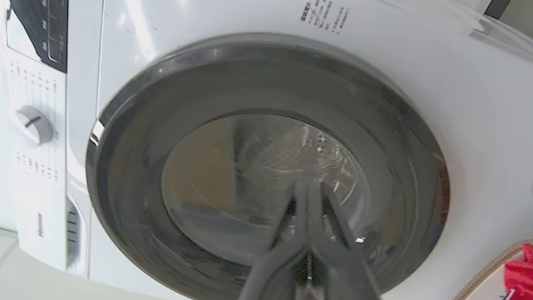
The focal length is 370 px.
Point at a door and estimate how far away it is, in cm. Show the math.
Location: (406, 153)
Edges: (90, 191), (439, 150)
Size in pixels = sqrt((439 - 90)**2 + (191 - 150)**2) = 351 px
Actual size ~ 44.6 cm
Distance = focal length * actual size / size in pixels = 370 * 44.6 / 351 = 47.0 cm
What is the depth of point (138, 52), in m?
0.425
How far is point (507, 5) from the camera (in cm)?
94.1
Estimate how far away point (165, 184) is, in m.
0.531
